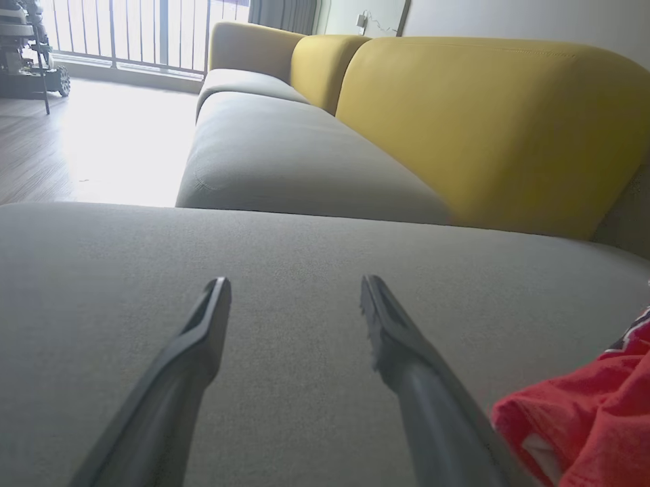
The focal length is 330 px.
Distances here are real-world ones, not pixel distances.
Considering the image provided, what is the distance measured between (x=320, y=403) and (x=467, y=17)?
1533 mm

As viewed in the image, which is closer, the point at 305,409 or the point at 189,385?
the point at 189,385

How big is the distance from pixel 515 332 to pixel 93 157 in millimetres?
1699

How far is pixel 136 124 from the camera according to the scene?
1978mm

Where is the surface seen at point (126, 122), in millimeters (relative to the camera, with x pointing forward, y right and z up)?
(1960, -1231, 755)

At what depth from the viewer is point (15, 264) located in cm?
24.6

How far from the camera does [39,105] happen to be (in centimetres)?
190.9

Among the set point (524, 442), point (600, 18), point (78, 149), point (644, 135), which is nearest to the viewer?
point (524, 442)

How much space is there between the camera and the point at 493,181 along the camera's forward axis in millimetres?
707

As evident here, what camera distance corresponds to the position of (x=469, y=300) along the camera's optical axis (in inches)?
12.72

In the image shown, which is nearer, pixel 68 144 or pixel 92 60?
pixel 68 144

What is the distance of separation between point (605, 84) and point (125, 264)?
0.815 metres

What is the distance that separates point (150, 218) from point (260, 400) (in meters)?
0.262

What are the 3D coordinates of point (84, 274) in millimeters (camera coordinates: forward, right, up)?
(249, -195, -25)

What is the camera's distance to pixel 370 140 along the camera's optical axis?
1.216 m

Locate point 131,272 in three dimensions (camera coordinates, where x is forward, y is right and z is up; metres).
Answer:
(0.261, -0.162, -0.024)

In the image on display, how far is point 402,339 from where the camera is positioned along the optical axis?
0.079 meters

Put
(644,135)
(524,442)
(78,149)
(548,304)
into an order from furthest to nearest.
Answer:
1. (78,149)
2. (644,135)
3. (548,304)
4. (524,442)

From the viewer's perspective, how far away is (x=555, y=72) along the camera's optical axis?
0.624 m

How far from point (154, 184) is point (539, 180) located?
127.5cm

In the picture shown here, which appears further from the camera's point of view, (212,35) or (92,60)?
(92,60)

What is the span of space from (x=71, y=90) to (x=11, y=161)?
167.7 centimetres

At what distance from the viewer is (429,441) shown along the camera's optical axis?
0.209ft
